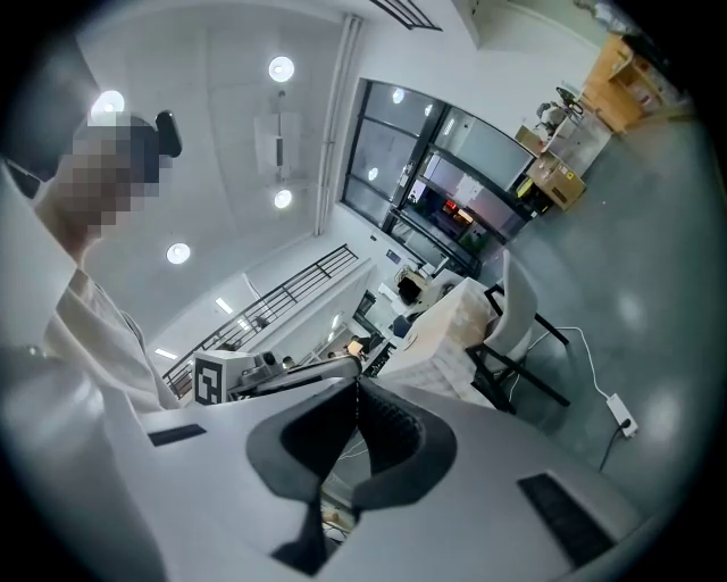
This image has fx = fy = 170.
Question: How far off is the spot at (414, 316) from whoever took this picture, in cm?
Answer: 388.5 centimeters

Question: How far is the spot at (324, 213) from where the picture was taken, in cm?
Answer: 533.2 centimeters

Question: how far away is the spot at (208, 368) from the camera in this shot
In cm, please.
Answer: 14.7 centimeters

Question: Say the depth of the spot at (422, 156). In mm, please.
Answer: 2979 millimeters

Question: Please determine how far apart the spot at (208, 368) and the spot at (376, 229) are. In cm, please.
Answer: 520.1 centimeters

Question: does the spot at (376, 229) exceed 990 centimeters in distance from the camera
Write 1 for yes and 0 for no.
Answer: 0

